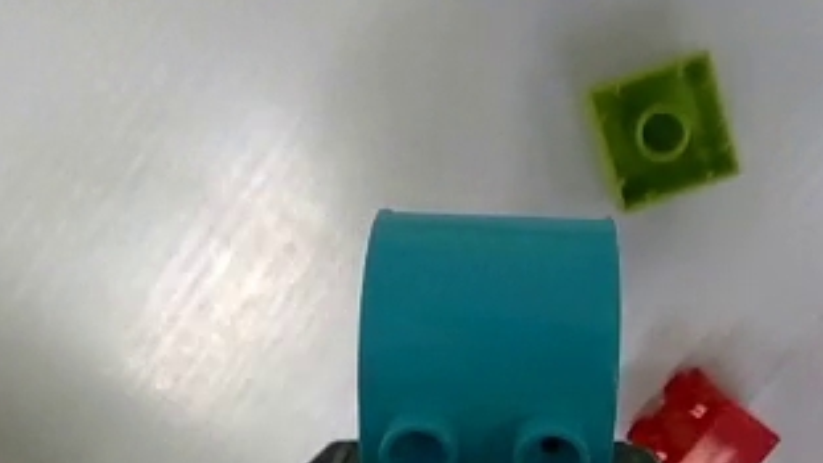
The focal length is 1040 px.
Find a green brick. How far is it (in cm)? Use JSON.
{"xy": [660, 123], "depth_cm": 25.7}
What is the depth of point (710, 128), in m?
0.26
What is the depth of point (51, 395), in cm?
27.7
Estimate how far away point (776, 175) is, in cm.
28.0
